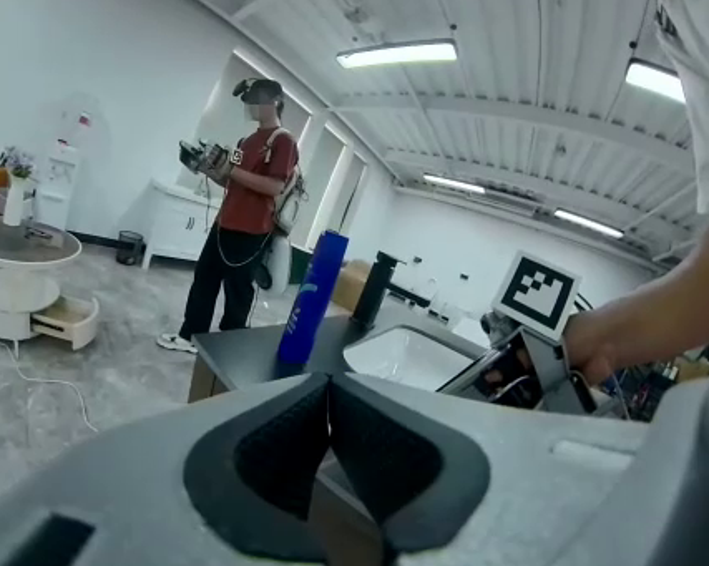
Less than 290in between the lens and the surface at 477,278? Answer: Yes
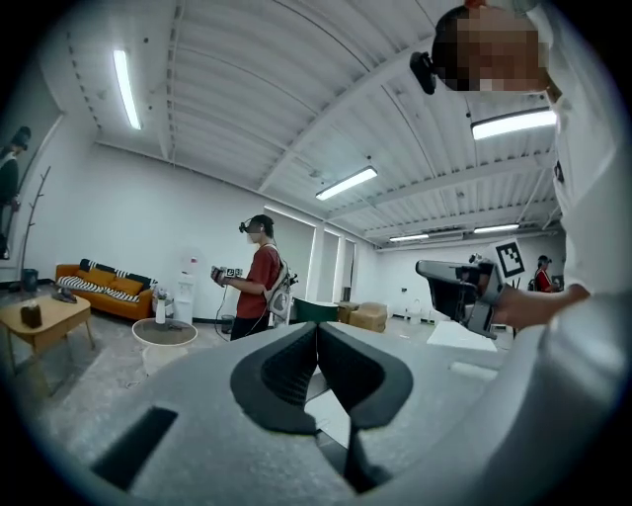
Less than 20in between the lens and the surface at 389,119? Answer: No
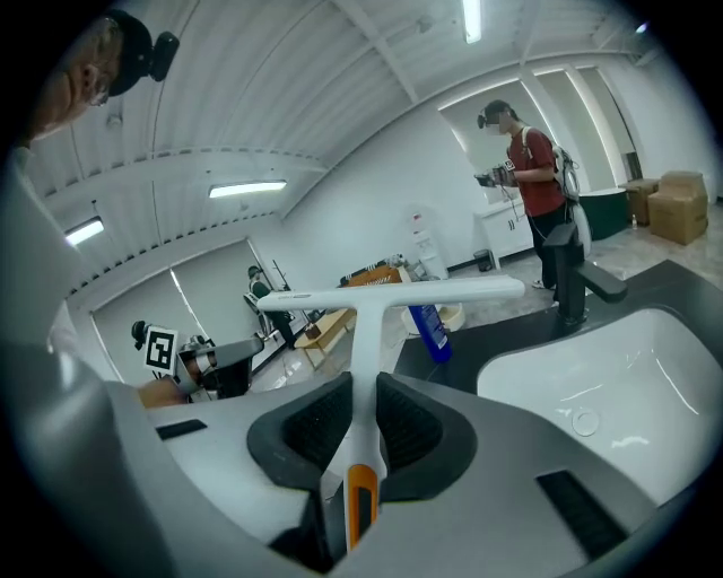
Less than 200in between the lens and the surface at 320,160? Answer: Yes
